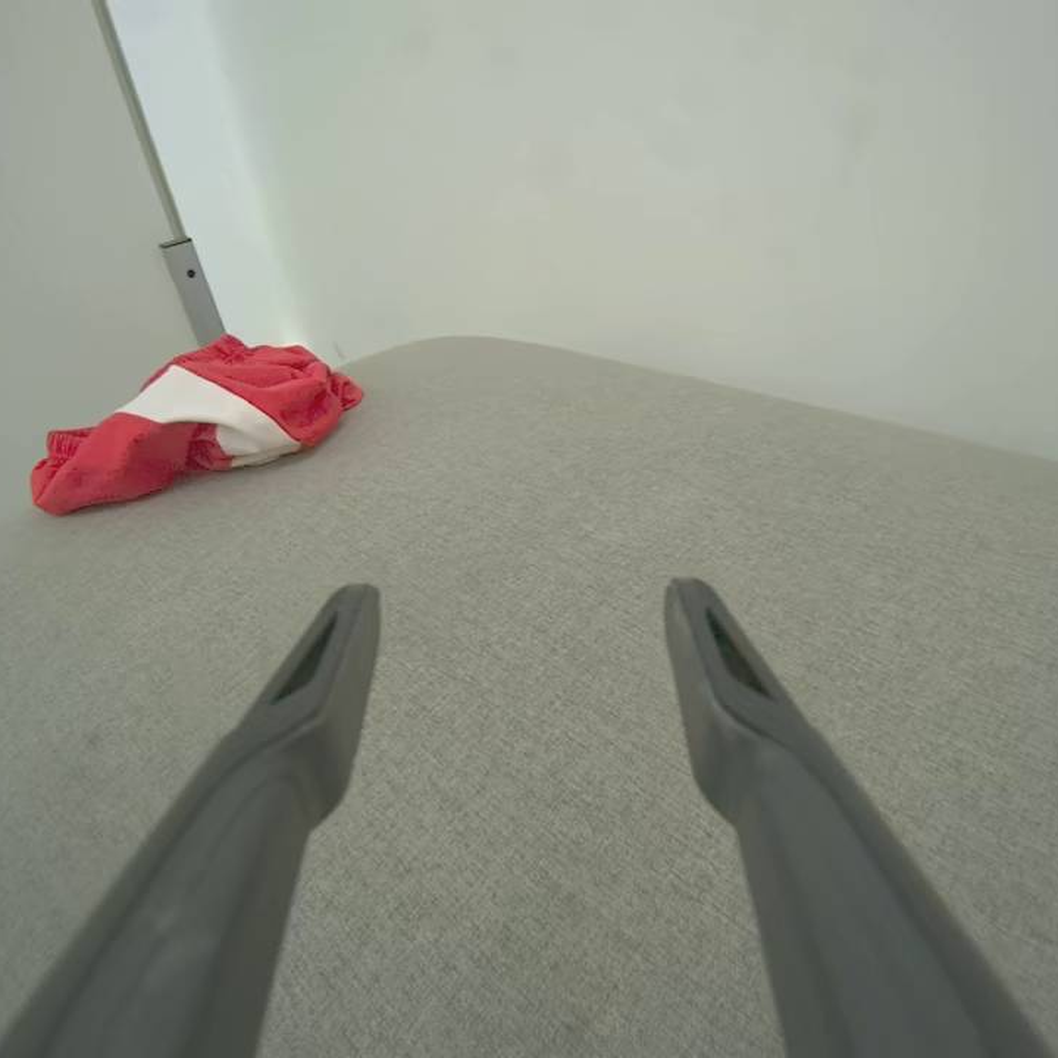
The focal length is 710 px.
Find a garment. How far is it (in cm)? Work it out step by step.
Location: (238, 406)
Edge pixels: (173, 360), (203, 471)
Apparent span = √((203 - 173)² + (471 - 360)²) = 115 px
Physical span ≈ 6.3 cm
Depth = focal length · physical span / apparent span = 710 · 6.3 / 115 = 38.9 cm
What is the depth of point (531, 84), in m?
0.638
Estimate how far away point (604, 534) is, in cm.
31.2
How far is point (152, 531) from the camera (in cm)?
38.5
